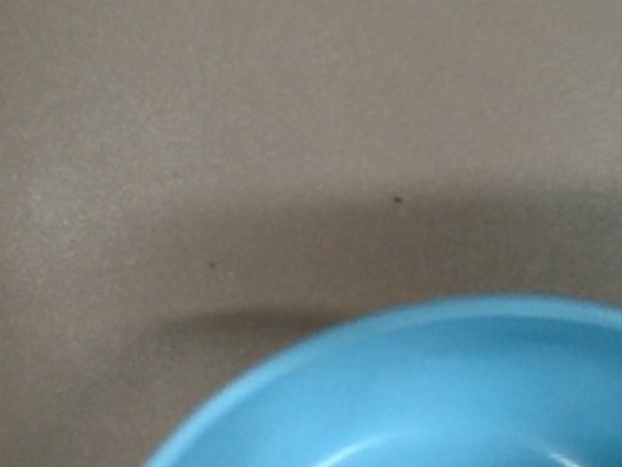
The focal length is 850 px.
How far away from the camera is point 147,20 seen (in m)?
0.174

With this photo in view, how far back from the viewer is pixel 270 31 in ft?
0.575

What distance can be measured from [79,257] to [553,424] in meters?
0.098

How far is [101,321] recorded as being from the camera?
0.568 ft

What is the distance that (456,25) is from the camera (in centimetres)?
17.7

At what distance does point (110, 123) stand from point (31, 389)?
0.058 metres

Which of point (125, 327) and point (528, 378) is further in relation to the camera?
point (125, 327)

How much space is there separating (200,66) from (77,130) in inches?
1.11

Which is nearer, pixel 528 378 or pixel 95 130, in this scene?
pixel 528 378

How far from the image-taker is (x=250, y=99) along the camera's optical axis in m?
0.175

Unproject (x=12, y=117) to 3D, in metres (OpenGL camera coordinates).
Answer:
(-0.062, 0.024, -0.173)

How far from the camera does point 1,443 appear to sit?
17.2cm

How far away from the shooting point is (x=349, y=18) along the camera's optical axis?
17.6cm

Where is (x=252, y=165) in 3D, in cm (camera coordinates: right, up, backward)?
(-1.2, 1.4, -17.5)

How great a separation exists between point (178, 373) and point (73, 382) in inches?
0.88

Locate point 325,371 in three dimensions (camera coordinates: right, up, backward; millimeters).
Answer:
(2, -24, -145)

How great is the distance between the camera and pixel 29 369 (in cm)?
17.2

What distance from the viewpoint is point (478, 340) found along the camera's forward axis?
14.3cm
